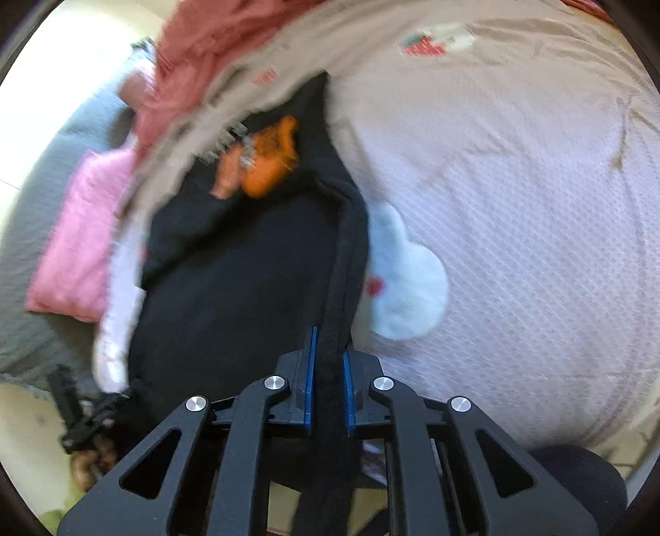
Operator: Depth of the surface at (342, 330) from the viewer?
[A] 7.9 centimeters
[B] 12.0 centimeters
[C] 18.1 centimeters
Robot: [B]
Operator: What's the camera depth reading for the surface at (134, 160)?
[A] 32.7 centimeters
[B] 64.8 centimeters
Robot: [B]
Operator: Please tell me whether the surface at (190, 336) or the surface at (419, 109) is farther from the camera.
[A] the surface at (419, 109)
[B] the surface at (190, 336)
Robot: [B]
Operator: Note to self: check how much farther the surface at (377, 76) is from the camera than the surface at (476, 143).
[A] 17.6 centimeters
[B] 27.0 centimeters
[C] 7.6 centimeters
[D] 11.5 centimeters
Robot: [C]
Operator: Find the depth of the surface at (389, 57).
[A] 13.3 centimeters
[B] 20.8 centimeters
Robot: [B]
